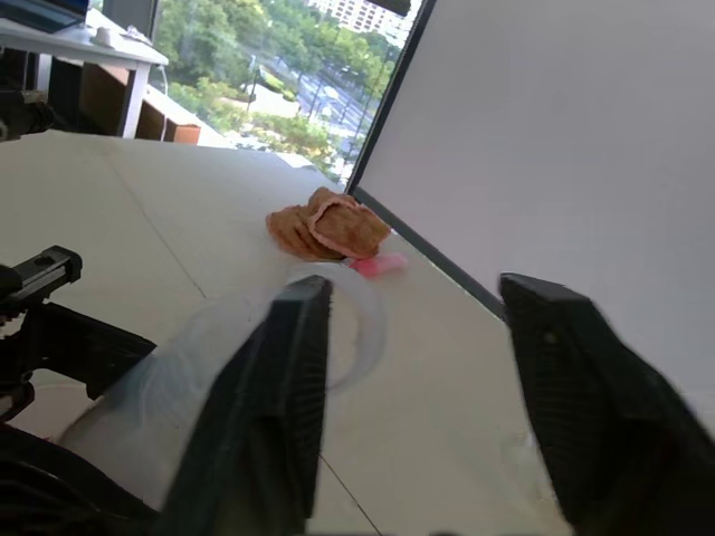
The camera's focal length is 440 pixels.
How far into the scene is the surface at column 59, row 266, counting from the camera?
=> around 16.6 cm
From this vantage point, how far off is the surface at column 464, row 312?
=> around 66.3 cm
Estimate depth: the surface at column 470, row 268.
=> around 73.8 cm
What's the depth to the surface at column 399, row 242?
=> around 80.9 cm
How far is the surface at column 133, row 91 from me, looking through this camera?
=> around 116.9 cm
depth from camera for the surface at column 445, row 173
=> around 76.5 cm
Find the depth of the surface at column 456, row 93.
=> around 74.6 cm
